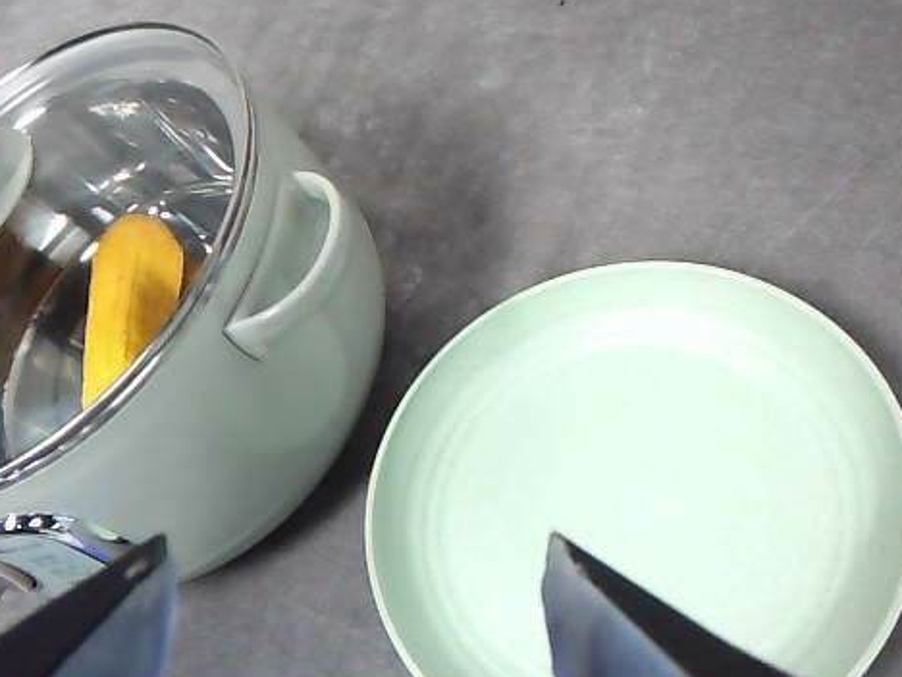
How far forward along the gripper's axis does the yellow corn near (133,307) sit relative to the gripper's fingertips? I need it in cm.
27.1cm

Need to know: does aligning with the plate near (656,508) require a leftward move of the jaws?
no

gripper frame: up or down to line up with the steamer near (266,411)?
down

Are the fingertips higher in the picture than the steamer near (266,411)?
no

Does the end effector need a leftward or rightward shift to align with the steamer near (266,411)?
left

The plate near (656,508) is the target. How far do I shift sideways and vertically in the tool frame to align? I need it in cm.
11.5cm to the right and 9.2cm down

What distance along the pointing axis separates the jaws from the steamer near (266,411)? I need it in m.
0.207m

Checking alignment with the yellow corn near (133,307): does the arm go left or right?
left

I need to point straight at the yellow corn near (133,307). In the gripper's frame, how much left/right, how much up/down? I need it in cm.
10.3cm to the left and 3.7cm down

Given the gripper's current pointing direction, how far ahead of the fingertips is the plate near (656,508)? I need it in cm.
18.1cm

